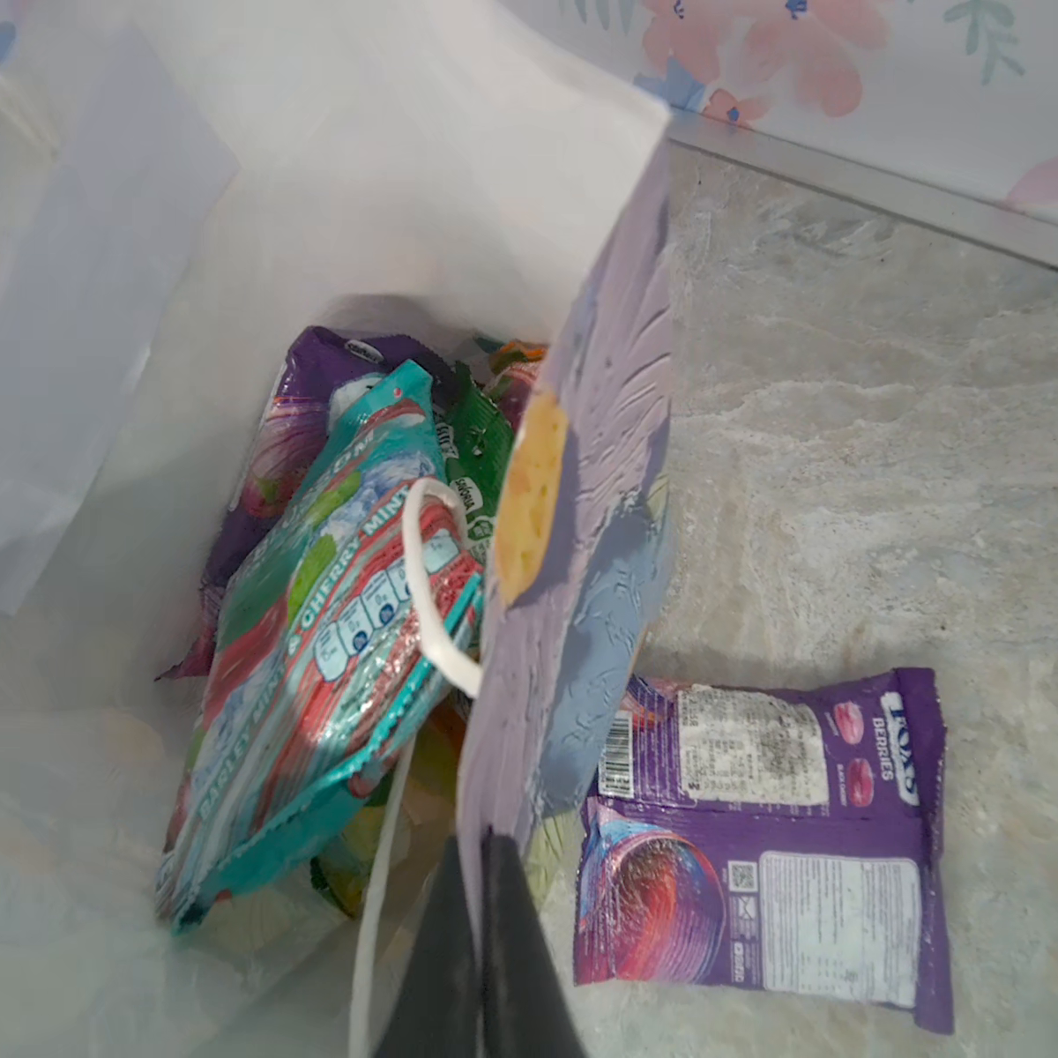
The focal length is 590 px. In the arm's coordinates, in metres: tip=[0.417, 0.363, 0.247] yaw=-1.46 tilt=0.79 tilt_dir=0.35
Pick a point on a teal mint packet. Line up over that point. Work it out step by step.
Teal mint packet: at (324, 659)
Spot straight below the gripper: (583, 765)
Offset right in the image ≈ -0.045 m
Offset up in the image ≈ 0.035 m
Image right, in the arm's axes = (cos(yaw), sin(yaw)) = (cos(-1.46), sin(-1.46)) = (0.111, -0.994)
Image up, in the arm's axes = (-sin(yaw), cos(yaw)) = (0.994, 0.111)
Move = offset right × image right + offset up × image up = -0.045 × (0.111, -0.994) + 0.035 × (0.994, 0.111) = (0.030, 0.049) m
Goal = tip + move = (0.417, 0.363) + (0.030, 0.049) = (0.447, 0.412) m
Length of the move = √(0.030² + 0.049²) = 0.057 m
Lined up before the move (within 0.02 m)? 0.057 ≥ 0.02, so no
